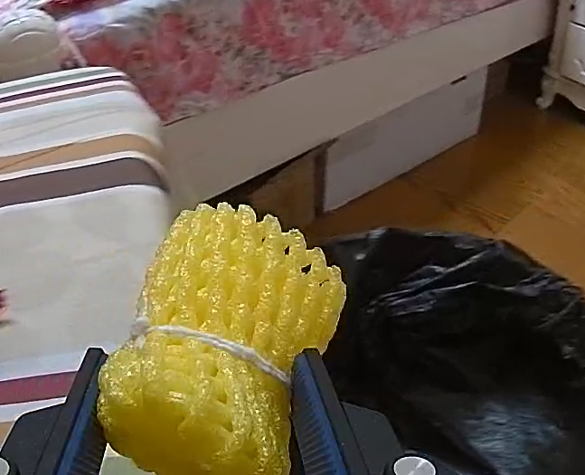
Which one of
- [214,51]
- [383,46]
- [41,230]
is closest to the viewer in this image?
[41,230]

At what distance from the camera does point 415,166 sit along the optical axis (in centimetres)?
145.2

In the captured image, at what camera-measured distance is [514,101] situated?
1765 millimetres

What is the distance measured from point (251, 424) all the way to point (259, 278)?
0.115ft

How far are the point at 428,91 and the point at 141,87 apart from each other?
2.508ft

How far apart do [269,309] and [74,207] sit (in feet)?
0.655

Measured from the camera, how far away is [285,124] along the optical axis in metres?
0.979

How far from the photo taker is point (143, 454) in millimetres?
98

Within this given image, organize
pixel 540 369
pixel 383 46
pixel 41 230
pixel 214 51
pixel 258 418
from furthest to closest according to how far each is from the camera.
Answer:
pixel 383 46
pixel 214 51
pixel 540 369
pixel 41 230
pixel 258 418

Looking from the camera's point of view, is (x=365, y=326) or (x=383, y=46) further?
(x=383, y=46)

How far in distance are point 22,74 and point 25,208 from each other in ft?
1.179

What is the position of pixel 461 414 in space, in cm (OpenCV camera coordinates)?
(12.0, 12.1, 36.1)

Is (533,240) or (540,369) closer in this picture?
(540,369)

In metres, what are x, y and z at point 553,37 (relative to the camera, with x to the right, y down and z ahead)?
(0.869, -0.630, 1.591)

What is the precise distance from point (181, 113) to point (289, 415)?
29.30 inches

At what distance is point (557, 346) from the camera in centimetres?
33.2

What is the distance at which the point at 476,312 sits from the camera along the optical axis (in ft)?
1.163

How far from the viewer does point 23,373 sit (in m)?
0.199

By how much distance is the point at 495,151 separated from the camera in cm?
152.6

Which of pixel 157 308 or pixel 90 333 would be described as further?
pixel 90 333

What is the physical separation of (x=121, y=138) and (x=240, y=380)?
0.272 meters

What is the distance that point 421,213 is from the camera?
131.1cm

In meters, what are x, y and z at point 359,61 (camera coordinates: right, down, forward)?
(0.135, -0.335, 1.032)
